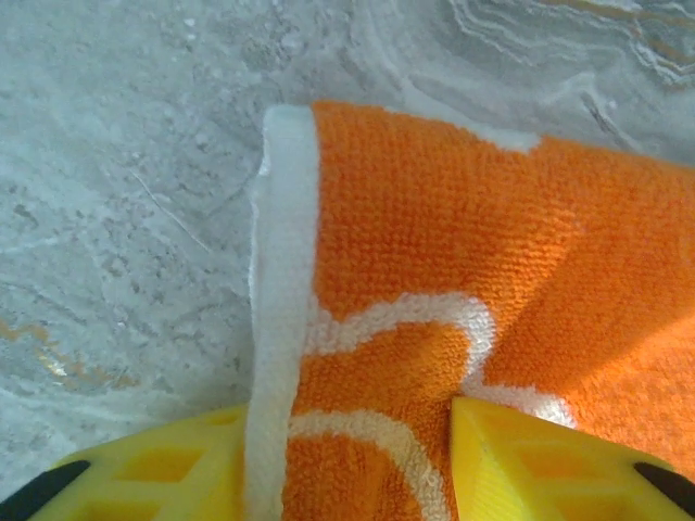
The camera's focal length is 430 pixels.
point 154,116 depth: 2.9 inches.
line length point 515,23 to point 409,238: 2.0 inches.
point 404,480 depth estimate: 3.7 inches.
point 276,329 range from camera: 2.9 inches.
